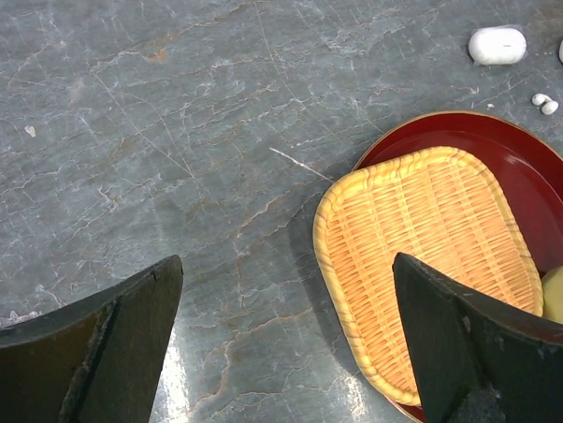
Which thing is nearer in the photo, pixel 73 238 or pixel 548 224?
pixel 73 238

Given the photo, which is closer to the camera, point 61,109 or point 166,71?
point 61,109

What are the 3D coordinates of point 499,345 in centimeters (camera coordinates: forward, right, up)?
(7.2, 4.4, -2.7)

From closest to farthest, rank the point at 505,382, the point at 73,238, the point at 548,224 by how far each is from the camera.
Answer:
the point at 505,382
the point at 73,238
the point at 548,224

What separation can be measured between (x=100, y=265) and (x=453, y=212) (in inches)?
12.35

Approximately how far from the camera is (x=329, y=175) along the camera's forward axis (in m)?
0.347

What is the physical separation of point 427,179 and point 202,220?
0.209 metres

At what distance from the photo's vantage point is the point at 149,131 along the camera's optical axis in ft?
1.067

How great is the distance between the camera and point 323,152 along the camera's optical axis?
350 mm

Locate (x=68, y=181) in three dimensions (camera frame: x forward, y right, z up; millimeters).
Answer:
(305, -175, 25)

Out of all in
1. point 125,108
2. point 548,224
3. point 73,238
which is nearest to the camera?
point 73,238

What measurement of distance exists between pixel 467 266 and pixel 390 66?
0.218 m

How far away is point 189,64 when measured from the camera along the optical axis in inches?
13.59

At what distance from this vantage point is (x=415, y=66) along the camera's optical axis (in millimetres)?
391

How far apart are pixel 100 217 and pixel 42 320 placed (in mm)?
240

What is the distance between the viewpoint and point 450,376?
9.5 centimetres

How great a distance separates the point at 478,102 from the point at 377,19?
144 millimetres

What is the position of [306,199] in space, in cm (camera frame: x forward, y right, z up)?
(33.7, 2.3, 1.1)

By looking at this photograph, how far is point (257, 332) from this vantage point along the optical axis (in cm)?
30.6

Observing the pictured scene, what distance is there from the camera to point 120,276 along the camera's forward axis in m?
0.296

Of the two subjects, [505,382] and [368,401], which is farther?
[368,401]

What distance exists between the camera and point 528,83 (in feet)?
1.364

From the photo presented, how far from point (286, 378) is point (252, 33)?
323 millimetres
